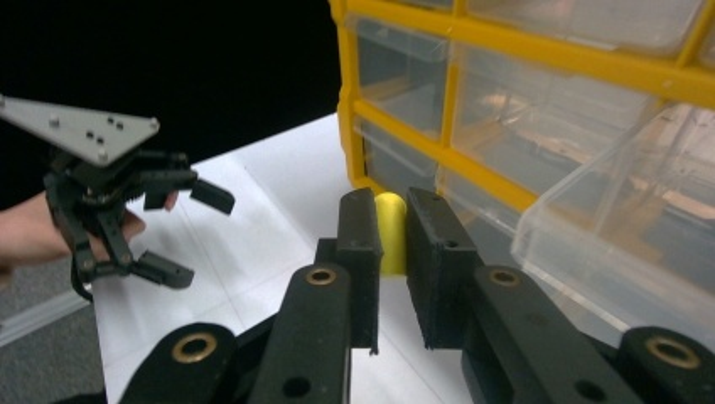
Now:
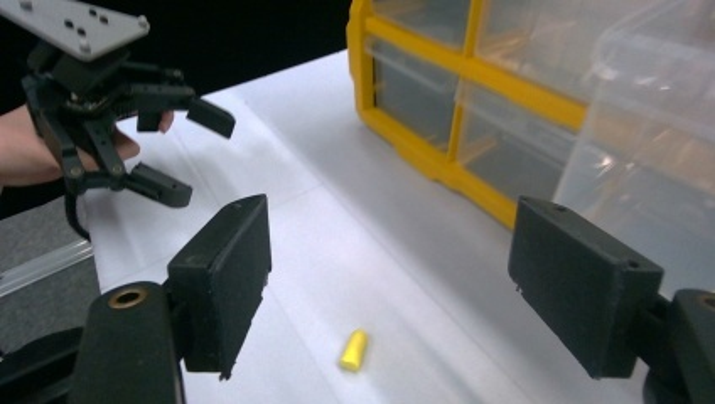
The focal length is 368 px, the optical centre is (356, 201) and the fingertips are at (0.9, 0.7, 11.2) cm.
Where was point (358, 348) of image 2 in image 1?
out of view
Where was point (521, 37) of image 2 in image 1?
[494, 124]
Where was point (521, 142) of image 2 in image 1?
[493, 222]
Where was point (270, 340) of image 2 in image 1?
out of view
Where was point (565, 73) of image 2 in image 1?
[533, 167]
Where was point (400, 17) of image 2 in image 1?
[385, 100]
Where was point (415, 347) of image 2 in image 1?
out of view
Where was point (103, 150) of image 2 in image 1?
[113, 240]
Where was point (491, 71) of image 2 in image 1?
[466, 162]
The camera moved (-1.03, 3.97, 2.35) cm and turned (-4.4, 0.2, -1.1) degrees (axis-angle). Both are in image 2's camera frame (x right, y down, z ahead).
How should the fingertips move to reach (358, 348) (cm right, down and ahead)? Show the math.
Same point in image 1: out of view, so can't triangulate
Depth by eye ≈ 22.7 cm
Right of the camera = (x - centre x) · depth / focal length = (358 - 356) · 22.7 / 368 = 0.1 cm
Down from the camera = (y - centre y) · depth / focal length = (348 - 201) · 22.7 / 368 = 9.1 cm
From the fingertips = (right, down, depth) - fingertips = (0.1, 9.1, 22.7) - (0.9, 0.7, 11.2) = (-0.8, 8.4, 11.5) cm
Is that point where the fingertips would close? no
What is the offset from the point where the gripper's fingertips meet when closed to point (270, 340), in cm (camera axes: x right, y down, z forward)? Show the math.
Same point in image 1: out of view, so can't triangulate
Depth by eye ≈ 24.5 cm
Right of the camera ≈ -5.8 cm
Down from the camera ≈ 9.4 cm
From the fingertips = (right, down, depth) - fingertips = (-5.8, 9.4, 24.5) - (0.9, 0.7, 11.2) = (-6.7, 8.7, 13.3) cm
Is that point where the fingertips would close? no
